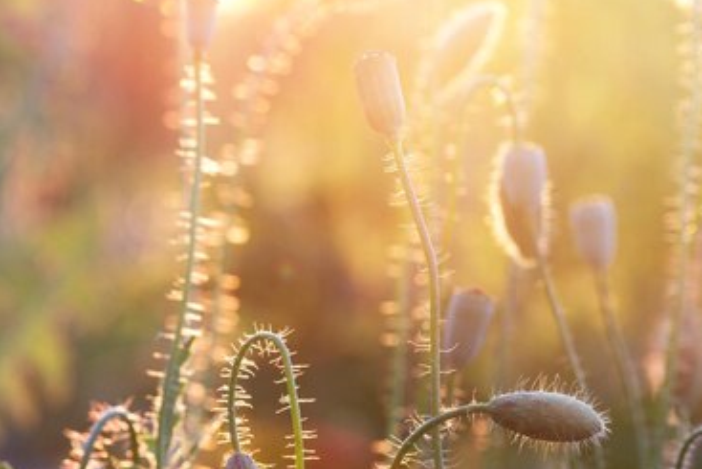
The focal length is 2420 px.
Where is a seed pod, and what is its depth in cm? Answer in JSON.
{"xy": [523, 201], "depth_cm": 46.6}
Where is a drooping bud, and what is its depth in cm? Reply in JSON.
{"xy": [548, 416], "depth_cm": 36.3}
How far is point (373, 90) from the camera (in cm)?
37.9
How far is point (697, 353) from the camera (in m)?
0.571
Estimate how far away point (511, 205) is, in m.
0.469
